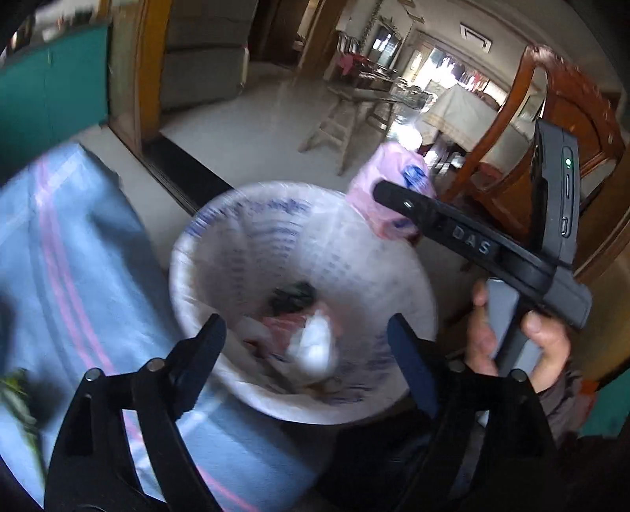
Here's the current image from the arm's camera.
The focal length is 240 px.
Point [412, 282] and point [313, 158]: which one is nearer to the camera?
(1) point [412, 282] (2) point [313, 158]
(1)

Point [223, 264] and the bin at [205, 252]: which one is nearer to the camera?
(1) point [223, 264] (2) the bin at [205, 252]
(2)

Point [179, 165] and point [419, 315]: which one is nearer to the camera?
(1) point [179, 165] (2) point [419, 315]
(2)

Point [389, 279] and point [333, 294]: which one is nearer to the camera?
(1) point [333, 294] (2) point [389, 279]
(2)

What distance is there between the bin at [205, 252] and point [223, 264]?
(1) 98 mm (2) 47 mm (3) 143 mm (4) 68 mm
(2)

